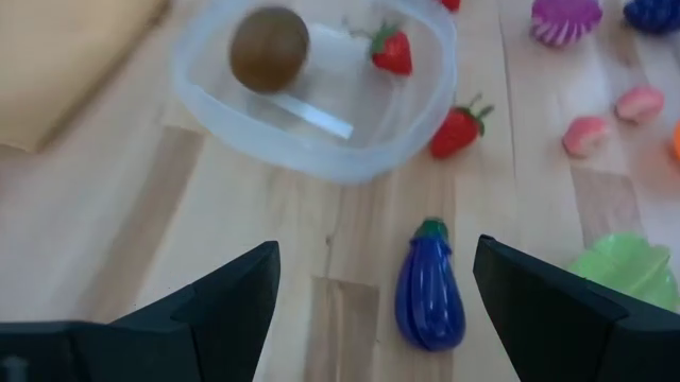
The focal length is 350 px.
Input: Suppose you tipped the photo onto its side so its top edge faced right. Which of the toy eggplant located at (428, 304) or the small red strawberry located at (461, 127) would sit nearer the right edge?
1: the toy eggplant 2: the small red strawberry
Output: 2
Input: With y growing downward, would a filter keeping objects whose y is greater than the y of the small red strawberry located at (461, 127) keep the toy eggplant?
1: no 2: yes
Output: 2
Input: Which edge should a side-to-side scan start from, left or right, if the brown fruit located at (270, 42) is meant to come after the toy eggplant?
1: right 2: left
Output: 1
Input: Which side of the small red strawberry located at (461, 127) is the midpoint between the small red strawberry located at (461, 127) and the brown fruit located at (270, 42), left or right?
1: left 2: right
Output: 1
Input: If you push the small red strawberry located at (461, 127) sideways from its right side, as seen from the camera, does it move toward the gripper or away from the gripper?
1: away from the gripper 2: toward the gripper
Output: 2
